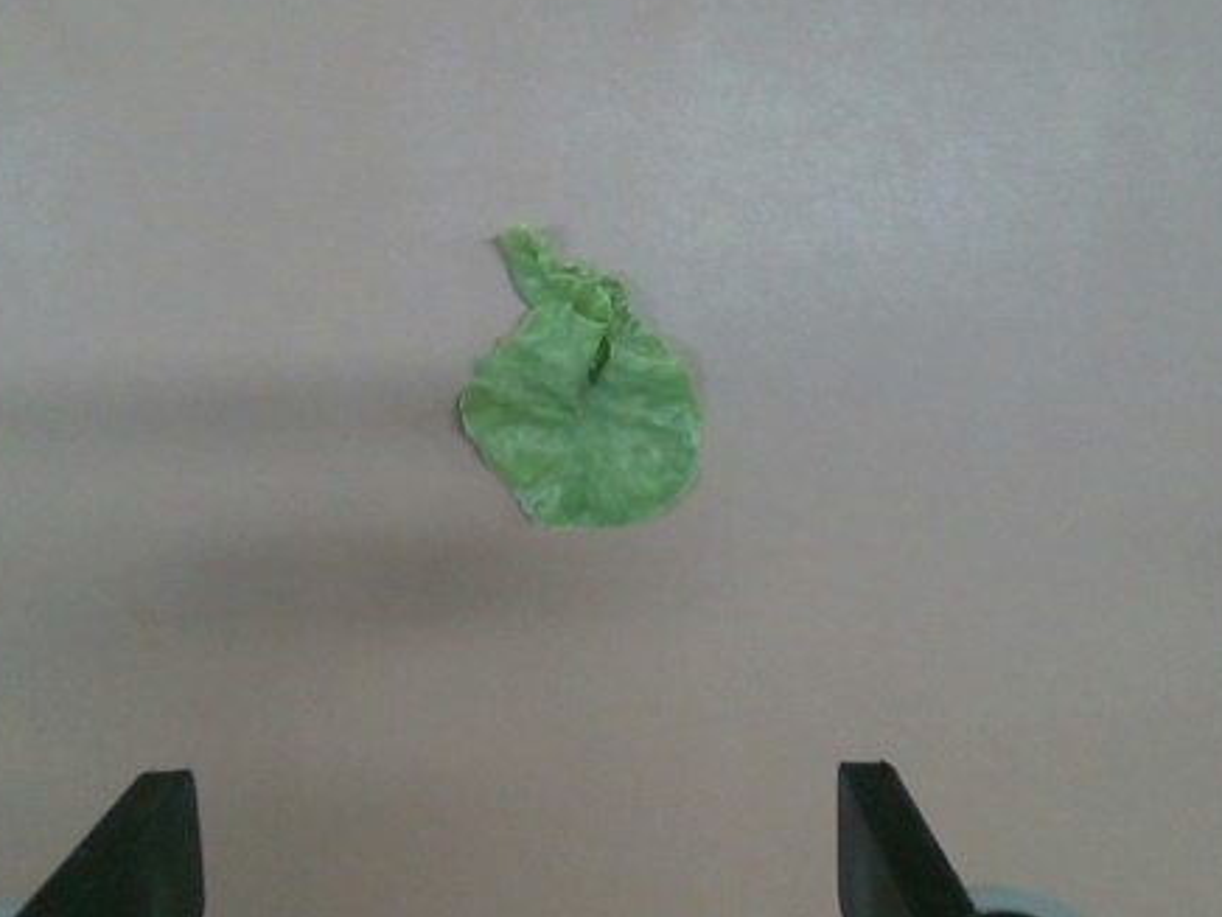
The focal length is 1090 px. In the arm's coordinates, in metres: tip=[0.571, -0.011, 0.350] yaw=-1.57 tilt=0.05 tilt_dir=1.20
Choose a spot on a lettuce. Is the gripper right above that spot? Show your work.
Lettuce: at (592, 424)
Going straight down, the gripper lands at: (600, 439)
Gap right in the image ≈ -0.004 m
Gap up in the image ≈ 0.007 m
Image right, in the arm's axes = (cos(yaw), sin(yaw)) = (cos(-1.57), sin(-1.57)) = (0.001, -1.000)
Image up, in the arm's axes = (-sin(yaw), cos(yaw)) = (1.000, 0.001)
Move = gap right * image right + gap up * image up = -0.004 * (0.001, -1.000) + 0.007 * (1.000, 0.001) = (0.007, 0.004) m
Goal = tip + move = (0.571, -0.011) + (0.007, 0.004) = (0.578, -0.007) m
Length of the move = sqrt(0.007^2 + 0.004^2) = 0.008 m
Lined up (within 0.02 m)? 0.008 < 0.02, so yes
